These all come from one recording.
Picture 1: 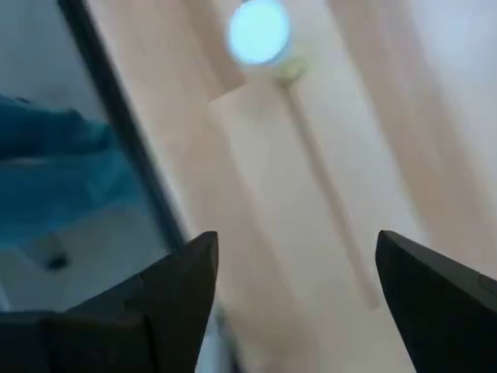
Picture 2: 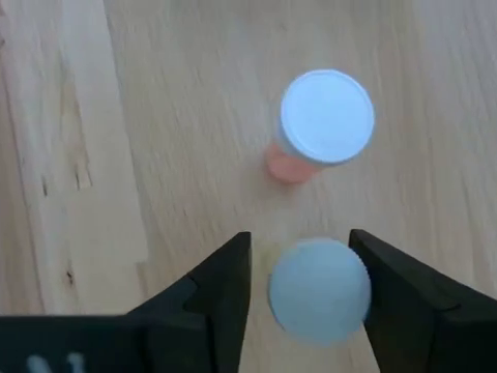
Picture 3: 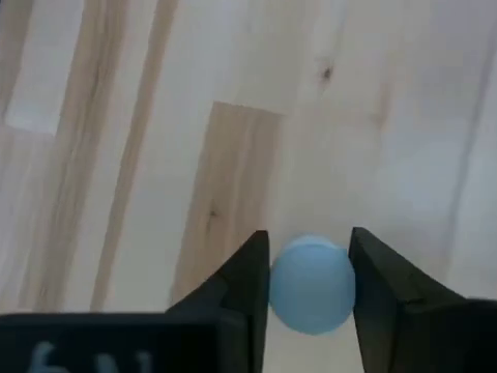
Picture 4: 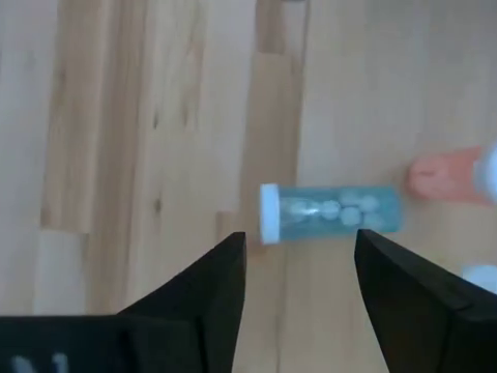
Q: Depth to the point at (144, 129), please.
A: 12.3 inches
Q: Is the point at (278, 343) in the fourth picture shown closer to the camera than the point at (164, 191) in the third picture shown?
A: no
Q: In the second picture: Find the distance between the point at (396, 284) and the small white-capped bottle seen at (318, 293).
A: 0.7 inches
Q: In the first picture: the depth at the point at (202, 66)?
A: 8.4 inches
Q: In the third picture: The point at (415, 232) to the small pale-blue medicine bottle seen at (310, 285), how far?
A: 3.9 inches
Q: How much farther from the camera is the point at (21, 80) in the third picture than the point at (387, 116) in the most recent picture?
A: 1.5 inches
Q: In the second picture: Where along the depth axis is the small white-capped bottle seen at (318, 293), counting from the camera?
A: 3.0 inches
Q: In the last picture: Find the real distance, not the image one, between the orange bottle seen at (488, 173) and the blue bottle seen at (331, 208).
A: 2.5 inches
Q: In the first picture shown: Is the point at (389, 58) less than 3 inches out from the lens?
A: no
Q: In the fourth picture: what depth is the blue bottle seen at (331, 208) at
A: 6.1 inches
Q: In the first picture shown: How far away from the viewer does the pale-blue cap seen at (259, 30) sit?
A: 5.5 inches
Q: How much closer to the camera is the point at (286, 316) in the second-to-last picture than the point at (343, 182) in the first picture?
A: 4.3 inches
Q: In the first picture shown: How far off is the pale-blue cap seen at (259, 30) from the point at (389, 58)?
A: 3.3 inches
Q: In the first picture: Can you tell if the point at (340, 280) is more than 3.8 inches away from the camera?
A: yes
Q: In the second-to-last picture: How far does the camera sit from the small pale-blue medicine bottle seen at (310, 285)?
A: 3.5 inches
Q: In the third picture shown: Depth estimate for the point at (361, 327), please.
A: 2.9 inches
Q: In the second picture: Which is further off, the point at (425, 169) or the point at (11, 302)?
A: the point at (11, 302)
